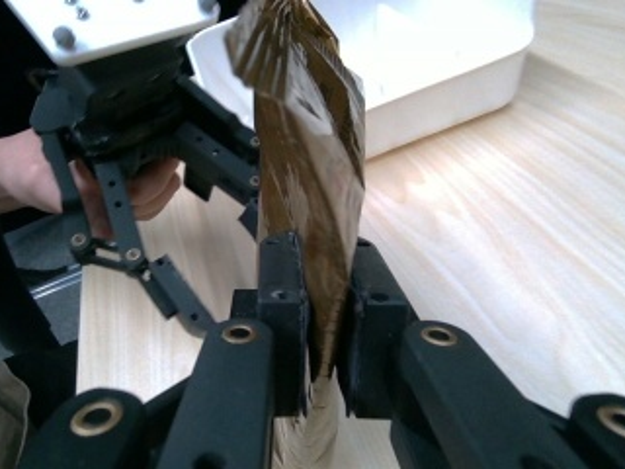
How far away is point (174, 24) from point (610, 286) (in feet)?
0.782

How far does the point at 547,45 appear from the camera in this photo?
15.48 inches

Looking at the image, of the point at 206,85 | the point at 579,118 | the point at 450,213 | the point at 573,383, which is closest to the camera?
the point at 573,383

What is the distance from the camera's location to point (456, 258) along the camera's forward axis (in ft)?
0.842

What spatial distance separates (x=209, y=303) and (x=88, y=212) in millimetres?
103

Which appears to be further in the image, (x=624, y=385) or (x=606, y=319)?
(x=606, y=319)

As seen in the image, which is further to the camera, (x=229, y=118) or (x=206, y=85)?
(x=206, y=85)

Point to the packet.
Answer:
(311, 165)

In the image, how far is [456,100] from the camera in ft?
1.024

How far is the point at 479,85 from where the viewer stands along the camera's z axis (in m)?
0.309

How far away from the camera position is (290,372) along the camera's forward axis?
0.078 metres

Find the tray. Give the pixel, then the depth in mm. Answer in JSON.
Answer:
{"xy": [444, 69], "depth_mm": 317}

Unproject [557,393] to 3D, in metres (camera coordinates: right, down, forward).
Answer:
(0.107, 0.070, 0.197)

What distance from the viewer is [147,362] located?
0.821ft

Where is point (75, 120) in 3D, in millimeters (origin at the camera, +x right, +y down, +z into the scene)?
(-106, -51, 178)

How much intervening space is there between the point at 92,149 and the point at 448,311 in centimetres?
19.5

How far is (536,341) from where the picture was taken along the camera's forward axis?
214 mm

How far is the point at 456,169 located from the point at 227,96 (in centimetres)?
20.8

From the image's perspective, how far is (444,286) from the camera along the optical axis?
24.6 centimetres
